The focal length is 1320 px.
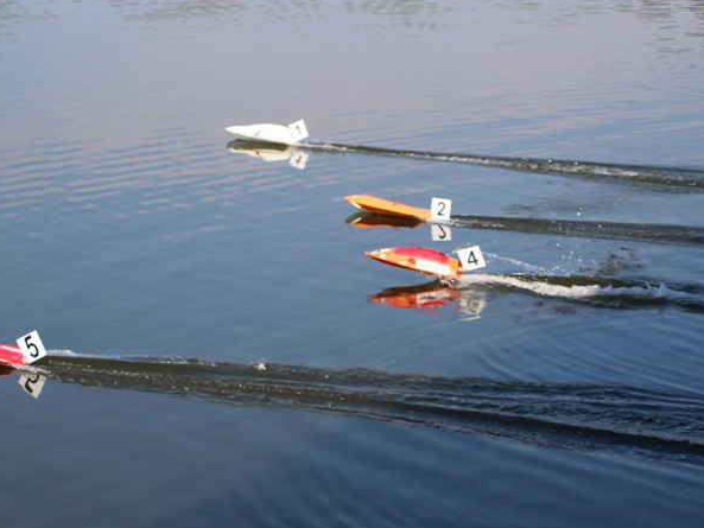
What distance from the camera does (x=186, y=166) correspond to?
20.8 metres

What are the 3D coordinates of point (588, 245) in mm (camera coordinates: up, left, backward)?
(225, -2799, -15585)

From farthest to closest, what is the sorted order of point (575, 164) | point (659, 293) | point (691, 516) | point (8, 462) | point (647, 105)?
point (647, 105) → point (575, 164) → point (659, 293) → point (8, 462) → point (691, 516)

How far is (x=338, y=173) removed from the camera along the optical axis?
2020 cm

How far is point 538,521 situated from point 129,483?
3.40 m

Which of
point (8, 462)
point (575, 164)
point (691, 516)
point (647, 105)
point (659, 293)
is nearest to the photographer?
point (691, 516)

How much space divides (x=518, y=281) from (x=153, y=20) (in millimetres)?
22305

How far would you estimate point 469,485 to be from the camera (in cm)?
1010

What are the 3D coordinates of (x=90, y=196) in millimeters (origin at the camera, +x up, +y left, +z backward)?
(986, 3794, -19374)

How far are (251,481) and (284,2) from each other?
27.9 meters

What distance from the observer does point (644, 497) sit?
960 cm

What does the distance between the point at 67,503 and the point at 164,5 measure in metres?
28.4

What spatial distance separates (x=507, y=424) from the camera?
10947mm

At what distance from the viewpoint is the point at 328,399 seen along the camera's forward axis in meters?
11.9

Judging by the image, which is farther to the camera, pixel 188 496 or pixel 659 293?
pixel 659 293

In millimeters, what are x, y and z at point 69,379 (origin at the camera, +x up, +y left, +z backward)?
(-1123, 2757, -13057)

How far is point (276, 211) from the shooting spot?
1845cm

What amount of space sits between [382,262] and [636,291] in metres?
3.20

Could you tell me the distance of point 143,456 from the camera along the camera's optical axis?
444 inches

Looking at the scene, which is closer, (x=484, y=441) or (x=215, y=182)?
(x=484, y=441)

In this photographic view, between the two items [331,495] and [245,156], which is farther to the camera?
[245,156]

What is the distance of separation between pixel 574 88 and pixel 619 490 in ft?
52.0

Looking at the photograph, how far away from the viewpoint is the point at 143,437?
38.2 feet
